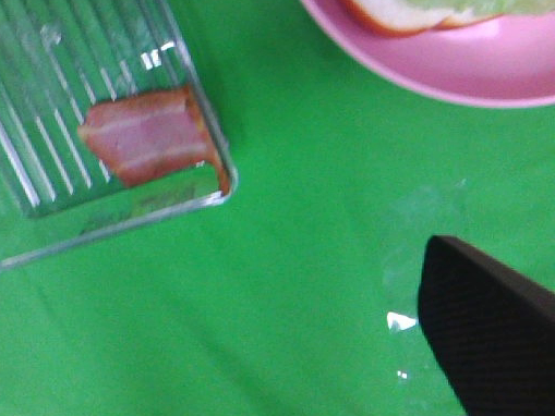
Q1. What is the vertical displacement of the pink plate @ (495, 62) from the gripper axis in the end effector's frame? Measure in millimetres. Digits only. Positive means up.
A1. +15

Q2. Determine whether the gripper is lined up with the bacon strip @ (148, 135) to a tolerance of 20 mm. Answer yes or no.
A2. no

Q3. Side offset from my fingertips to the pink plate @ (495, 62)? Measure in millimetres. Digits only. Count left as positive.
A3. -138

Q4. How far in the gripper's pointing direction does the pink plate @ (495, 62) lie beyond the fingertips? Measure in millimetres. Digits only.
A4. 145

